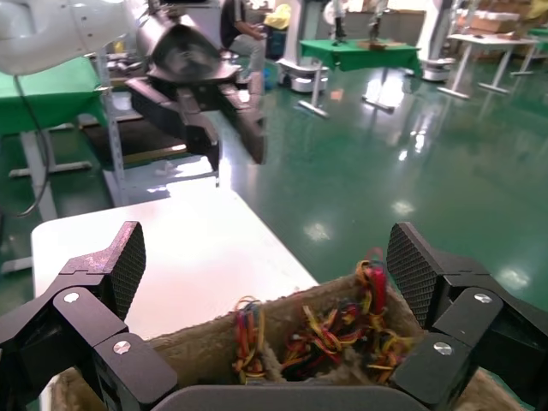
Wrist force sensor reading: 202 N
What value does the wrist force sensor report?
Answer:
202 N
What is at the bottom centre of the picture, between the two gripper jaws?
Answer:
It is an open brown box with bundles of colourful wires in it.
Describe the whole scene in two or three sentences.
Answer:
The view is from a robot gripper, with its two dark jaws over an open brown box holding bundles of colourful wires. A white tabletop lies just beyond, and another robot arm with a dark gripper reaches in from the upper left. In the background is a workshop with a glossy green floor, several tables, some with green tops, and a seated person.
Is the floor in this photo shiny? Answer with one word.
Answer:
Yes
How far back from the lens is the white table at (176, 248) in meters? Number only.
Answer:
0.93
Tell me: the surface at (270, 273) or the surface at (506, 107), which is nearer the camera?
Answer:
surface at (270, 273)
